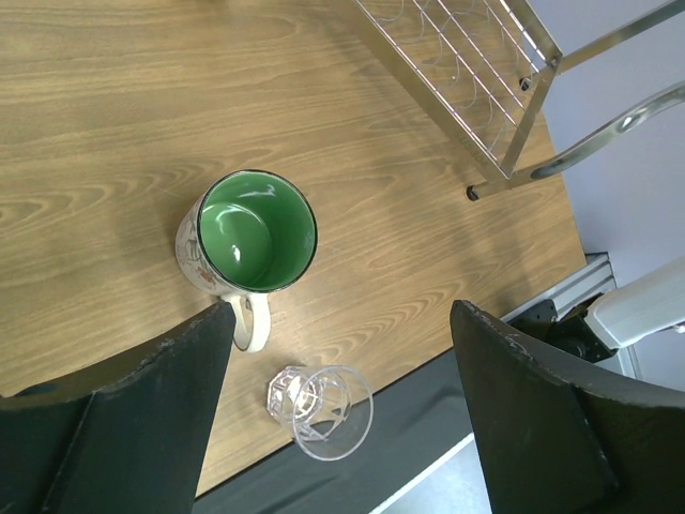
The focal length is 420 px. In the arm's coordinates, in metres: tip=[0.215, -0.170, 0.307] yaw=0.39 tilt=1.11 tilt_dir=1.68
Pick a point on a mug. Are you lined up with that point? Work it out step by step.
Mug: pixel (246, 238)
Going straight down, the gripper lands at: (191, 317)
Error right in the image ≈ 0.049 m
Error up in the image ≈ 0.082 m
Image right, in the arm's axes = (cos(yaw), sin(yaw)) = (cos(0.39), sin(0.39)) = (0.925, 0.380)
Image up, in the arm's axes = (-sin(yaw), cos(yaw)) = (-0.380, 0.925)
Move = error right × image right + error up × image up = 0.049 × (0.925, 0.380) + 0.082 × (-0.380, 0.925) = (0.014, 0.094) m
New position = tip + move = (0.215, -0.170) + (0.014, 0.094) = (0.229, -0.076) m
Distance to move = √(0.014² + 0.094²) = 0.095 m
Lined up (within 0.02 m)? 0.095 ≥ 0.02, so no
